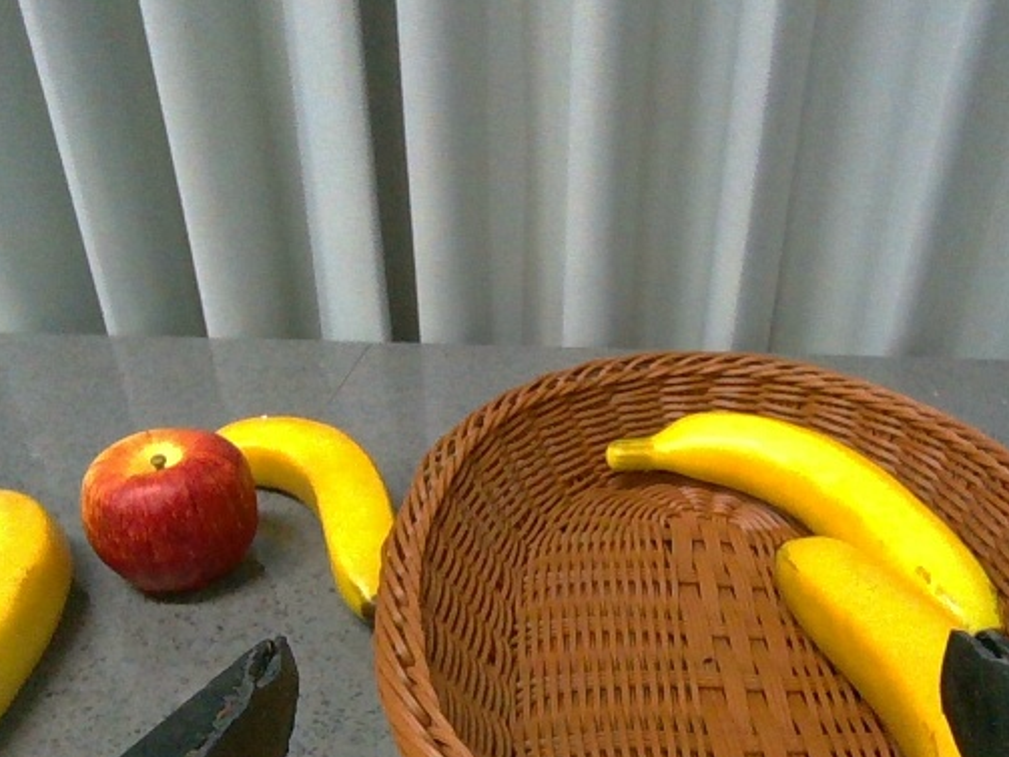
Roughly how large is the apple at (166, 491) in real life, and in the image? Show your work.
Real size ≈ 7.1 cm
Endpoints: (154, 431), (186, 590)
Size in the image = √((186 − 154)² + (590 − 431)²) = 162 px
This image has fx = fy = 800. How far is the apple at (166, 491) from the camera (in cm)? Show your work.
Depth = focal length × real size ÷ size in the image = 800 × 7.1 ÷ 162 = 35.1 cm
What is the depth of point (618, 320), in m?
0.646
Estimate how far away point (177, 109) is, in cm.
55.4
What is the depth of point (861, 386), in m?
0.390
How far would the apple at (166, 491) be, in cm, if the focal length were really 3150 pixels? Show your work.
Depth = focal length × real size ÷ size in the image = 3150 × 7.1 ÷ 162 = 138.1 cm
